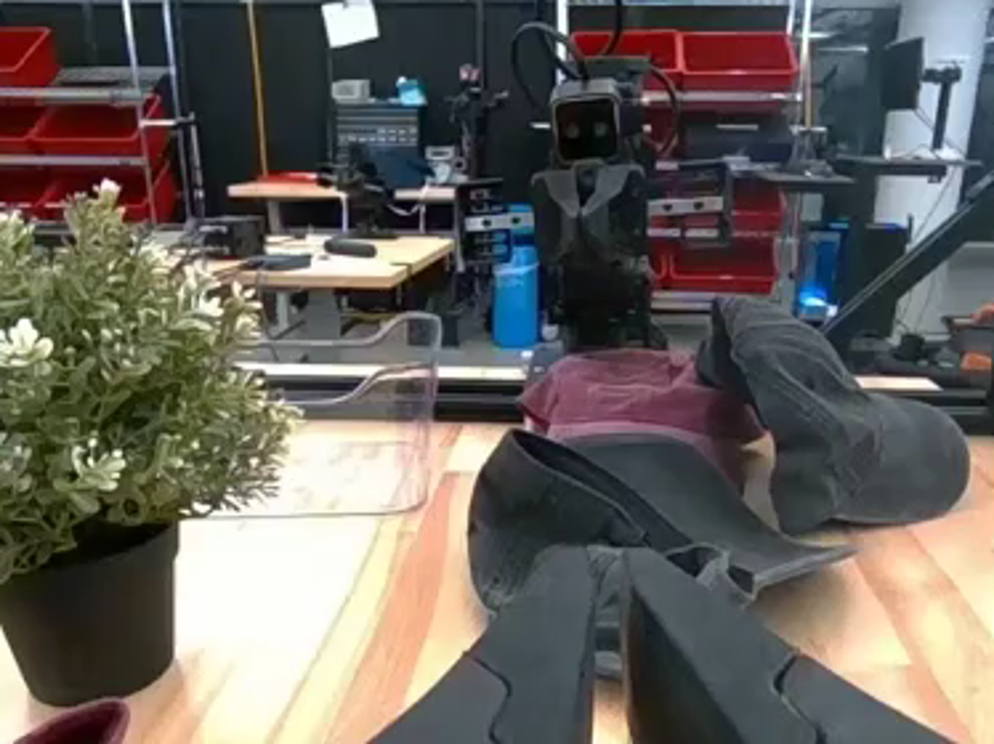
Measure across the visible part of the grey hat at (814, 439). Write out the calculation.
Actual span ≈ 19.7 cm
Endpoints: (697, 364), (934, 517)
Span in the image = √((934 - 697)² + (517 - 364)²) = 282 px
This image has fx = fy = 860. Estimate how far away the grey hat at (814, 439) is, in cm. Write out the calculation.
Distance = focal length × actual span / span in the image = 860 × 19.7 / 282 = 60.1 cm
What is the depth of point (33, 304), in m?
0.317
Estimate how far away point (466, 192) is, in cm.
444.0
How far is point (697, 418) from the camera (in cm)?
63.3
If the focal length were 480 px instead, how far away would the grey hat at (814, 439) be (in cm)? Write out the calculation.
Distance = focal length × actual span / span in the image = 480 × 19.7 / 282 = 33.5 cm
